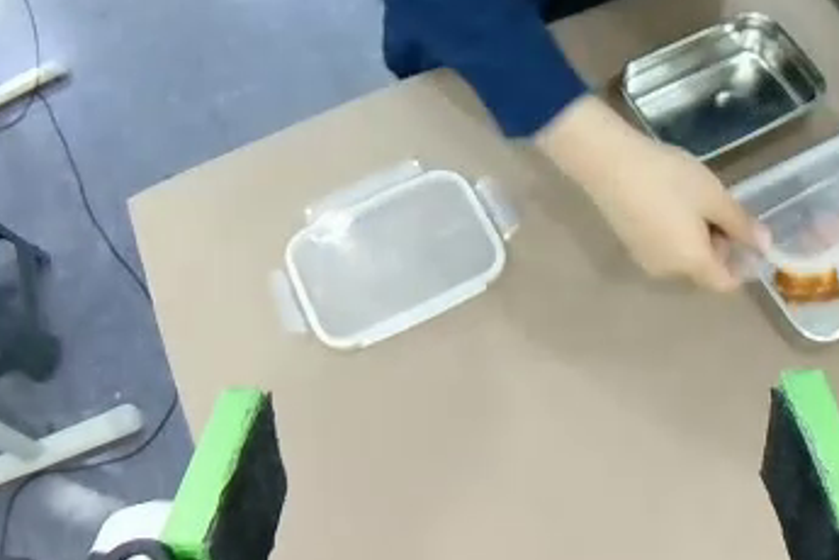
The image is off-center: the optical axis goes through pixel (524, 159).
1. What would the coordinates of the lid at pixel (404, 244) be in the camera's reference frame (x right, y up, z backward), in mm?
(-110, -78, -803)
